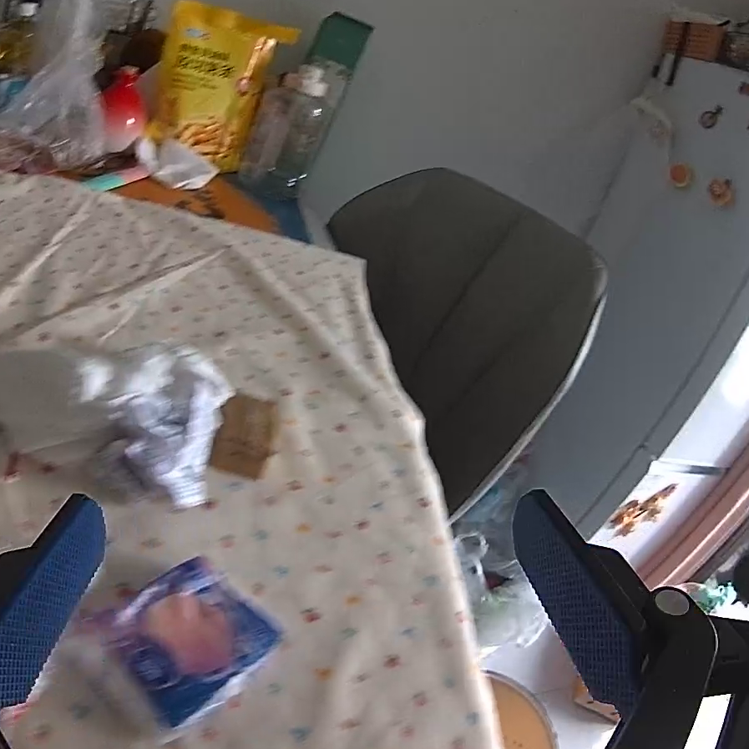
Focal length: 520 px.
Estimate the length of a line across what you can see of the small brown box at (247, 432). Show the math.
Physical span: about 4.7 cm
Endpoints: (237, 474), (256, 398)
Span in the image = sqrt((256 - 237)^2 + (474 - 398)^2) = 78 px
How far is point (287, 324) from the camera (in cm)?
45.9
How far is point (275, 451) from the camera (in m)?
0.316
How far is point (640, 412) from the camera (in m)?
0.918
